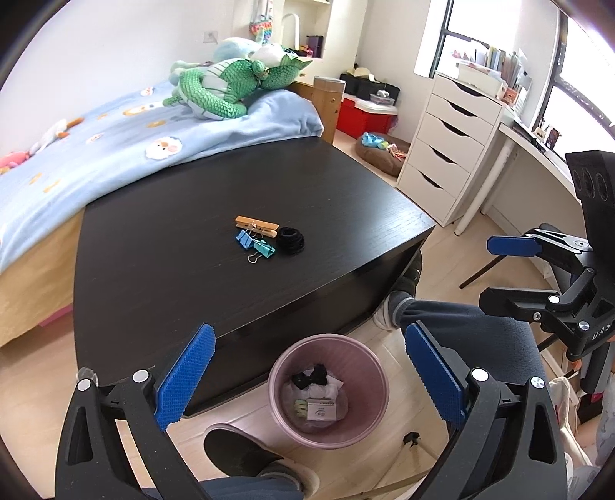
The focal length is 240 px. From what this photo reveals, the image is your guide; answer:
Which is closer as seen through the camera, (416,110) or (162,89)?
(162,89)

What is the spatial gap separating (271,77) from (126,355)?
27.66 inches

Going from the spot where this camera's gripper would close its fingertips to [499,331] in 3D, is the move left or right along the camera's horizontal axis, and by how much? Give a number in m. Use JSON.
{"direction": "right", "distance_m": 0.233}

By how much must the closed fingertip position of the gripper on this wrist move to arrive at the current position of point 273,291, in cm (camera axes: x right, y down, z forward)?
(-4.1, 0.0, 13.2)

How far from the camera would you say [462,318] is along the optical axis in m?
0.294

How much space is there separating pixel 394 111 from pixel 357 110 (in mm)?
298

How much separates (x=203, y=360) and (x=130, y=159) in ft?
1.630

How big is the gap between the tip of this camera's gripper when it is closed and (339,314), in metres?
0.365

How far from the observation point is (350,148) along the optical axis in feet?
4.725

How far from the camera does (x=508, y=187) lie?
1039 millimetres

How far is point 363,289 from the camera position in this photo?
45.0 cm

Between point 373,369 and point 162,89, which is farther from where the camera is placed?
point 162,89

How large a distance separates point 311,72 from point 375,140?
2.280 feet

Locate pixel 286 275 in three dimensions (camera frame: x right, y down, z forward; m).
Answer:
(-0.028, 0.018, 0.277)

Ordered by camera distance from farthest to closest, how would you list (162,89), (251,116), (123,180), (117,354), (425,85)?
(425,85)
(162,89)
(251,116)
(123,180)
(117,354)

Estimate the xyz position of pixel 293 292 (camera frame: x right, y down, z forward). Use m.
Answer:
(-0.019, 0.036, 0.263)

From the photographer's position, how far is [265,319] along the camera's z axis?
0.246 meters

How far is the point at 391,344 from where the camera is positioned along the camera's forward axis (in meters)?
0.640

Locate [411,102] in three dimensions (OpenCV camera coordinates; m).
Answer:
(0.747, -1.168, 1.344)

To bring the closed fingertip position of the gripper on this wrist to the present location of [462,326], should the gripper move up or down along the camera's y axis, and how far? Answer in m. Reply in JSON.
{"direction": "down", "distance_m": 0.061}

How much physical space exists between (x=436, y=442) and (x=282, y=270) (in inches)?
25.43

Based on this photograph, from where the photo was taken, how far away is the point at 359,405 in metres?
0.444

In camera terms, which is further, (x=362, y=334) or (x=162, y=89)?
(x=162, y=89)

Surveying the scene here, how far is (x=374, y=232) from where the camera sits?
1.140ft

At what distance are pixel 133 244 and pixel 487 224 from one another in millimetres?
1647

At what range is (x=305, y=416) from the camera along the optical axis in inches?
17.81

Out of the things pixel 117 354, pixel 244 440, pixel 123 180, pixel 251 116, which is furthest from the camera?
pixel 251 116
